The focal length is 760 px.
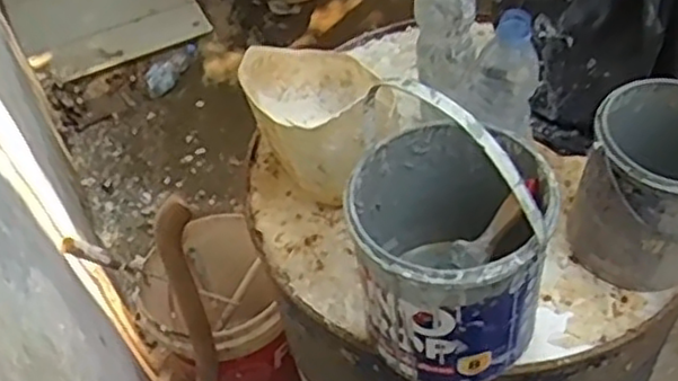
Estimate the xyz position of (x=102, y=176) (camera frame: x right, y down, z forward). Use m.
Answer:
(-0.735, -0.042, 2.425)

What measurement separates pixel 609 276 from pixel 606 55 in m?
0.285

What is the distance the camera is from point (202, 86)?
266.9 cm

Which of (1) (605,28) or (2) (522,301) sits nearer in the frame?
(2) (522,301)

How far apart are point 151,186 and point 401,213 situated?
1695 mm

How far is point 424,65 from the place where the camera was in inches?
36.00

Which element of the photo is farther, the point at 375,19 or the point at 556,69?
the point at 375,19

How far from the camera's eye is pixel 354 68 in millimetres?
968

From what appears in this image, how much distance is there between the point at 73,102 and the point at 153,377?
1.187m

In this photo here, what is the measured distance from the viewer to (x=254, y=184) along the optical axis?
38.66 inches

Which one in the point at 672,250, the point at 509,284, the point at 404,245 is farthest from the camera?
the point at 404,245

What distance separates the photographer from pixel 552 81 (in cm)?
95.9

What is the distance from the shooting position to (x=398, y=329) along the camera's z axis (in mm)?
698

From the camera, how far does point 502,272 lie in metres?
0.604

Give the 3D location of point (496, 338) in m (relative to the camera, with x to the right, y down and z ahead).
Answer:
(0.148, 0.139, 0.698)

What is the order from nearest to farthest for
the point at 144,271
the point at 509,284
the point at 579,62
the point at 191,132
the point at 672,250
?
the point at 509,284 → the point at 672,250 → the point at 579,62 → the point at 144,271 → the point at 191,132

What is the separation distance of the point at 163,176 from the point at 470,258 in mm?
1795

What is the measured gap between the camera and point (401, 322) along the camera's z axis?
685 millimetres

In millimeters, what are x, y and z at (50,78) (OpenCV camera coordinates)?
(-1006, -390, 2750)

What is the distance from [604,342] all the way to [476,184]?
214 millimetres

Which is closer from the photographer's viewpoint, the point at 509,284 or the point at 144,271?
the point at 509,284

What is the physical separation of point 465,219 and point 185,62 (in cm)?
210.7

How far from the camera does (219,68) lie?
273.7 centimetres
